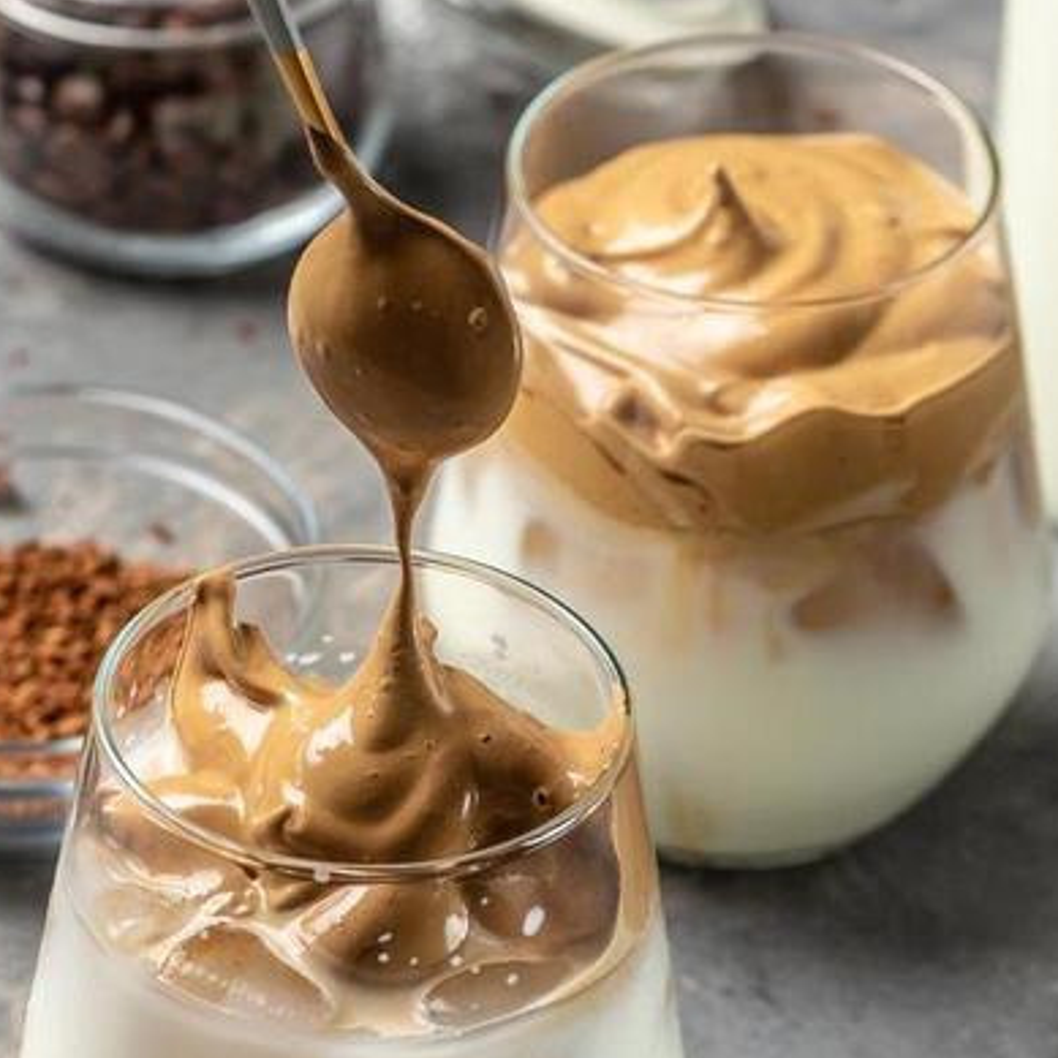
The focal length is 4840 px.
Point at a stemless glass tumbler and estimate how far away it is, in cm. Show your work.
Pixel: (768, 452)
Endpoints: (711, 36), (825, 844)
Size in pixels = √((825 - 711)² + (844 - 36)²) = 816 px
Physical size ≈ 11.6 cm
Distance = focal length × physical size / size in pixels = 4840 × 11.6 / 816 = 68.8 cm
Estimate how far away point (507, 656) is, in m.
0.633
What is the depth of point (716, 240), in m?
0.694
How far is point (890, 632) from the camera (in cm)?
69.3
